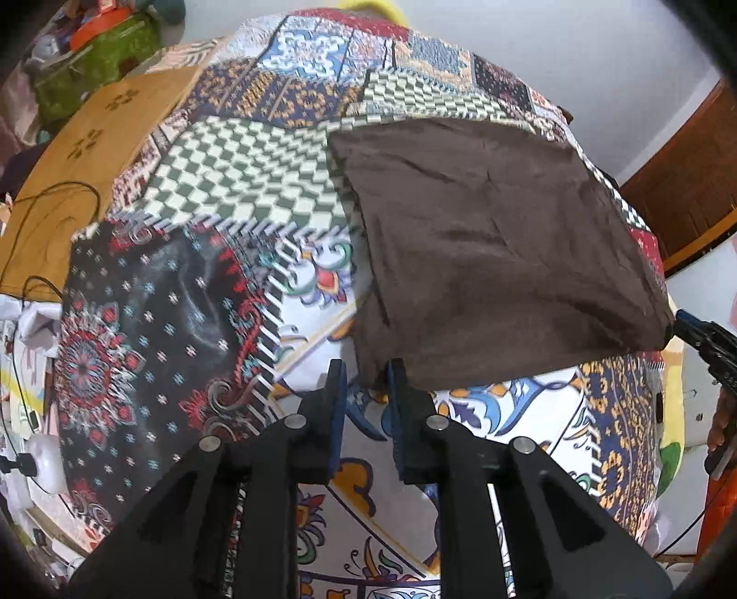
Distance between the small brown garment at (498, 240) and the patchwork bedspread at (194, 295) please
20 cm or so.

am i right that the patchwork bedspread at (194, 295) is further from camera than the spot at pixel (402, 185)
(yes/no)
no

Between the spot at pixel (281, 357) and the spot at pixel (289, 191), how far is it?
About 13 cm, straight-line.

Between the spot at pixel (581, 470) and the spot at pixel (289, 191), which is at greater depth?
The spot at pixel (289, 191), it's more distant.

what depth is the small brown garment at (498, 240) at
The camera is 17 cm from the small brown garment at (498, 240).

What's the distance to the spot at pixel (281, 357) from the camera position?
16 cm.

